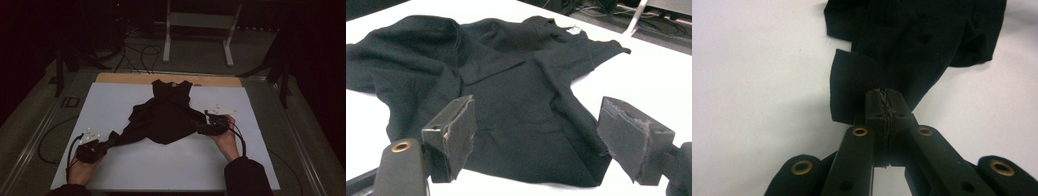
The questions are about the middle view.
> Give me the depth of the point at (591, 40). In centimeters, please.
33.0 centimeters.
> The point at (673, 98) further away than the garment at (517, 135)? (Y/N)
Y.
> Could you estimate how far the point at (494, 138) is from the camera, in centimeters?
19.7 centimeters.
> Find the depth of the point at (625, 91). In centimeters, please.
24.3 centimeters.
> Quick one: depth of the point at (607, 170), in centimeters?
17.7 centimeters.
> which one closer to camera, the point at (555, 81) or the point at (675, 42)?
The point at (555, 81).
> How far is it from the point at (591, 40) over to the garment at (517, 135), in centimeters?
24.1 centimeters.
